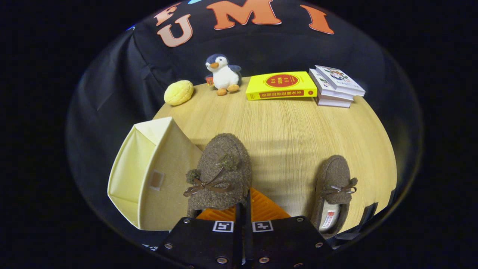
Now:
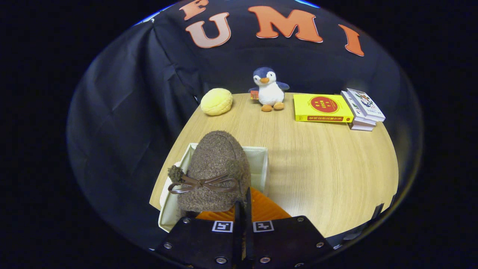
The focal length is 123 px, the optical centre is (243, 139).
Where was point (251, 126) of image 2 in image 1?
[203, 110]
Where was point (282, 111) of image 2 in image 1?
[237, 93]
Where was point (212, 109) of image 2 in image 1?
[172, 99]
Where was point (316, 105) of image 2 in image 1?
[272, 82]
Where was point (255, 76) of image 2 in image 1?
[206, 63]
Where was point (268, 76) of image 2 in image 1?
[217, 61]
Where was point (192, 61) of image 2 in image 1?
[164, 59]
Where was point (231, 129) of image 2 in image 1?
[185, 116]
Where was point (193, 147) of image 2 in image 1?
[136, 129]
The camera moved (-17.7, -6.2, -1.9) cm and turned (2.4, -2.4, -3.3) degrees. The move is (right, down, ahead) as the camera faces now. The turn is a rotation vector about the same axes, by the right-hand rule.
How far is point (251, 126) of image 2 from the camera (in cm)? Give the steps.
Same point in image 1: (203, 110)
Lens distortion: too large to triangulate
Depth by eye: about 52.5 cm
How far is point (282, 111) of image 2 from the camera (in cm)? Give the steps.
Same point in image 1: (237, 93)
Lens distortion: too large to triangulate
Depth by eye: about 54.3 cm
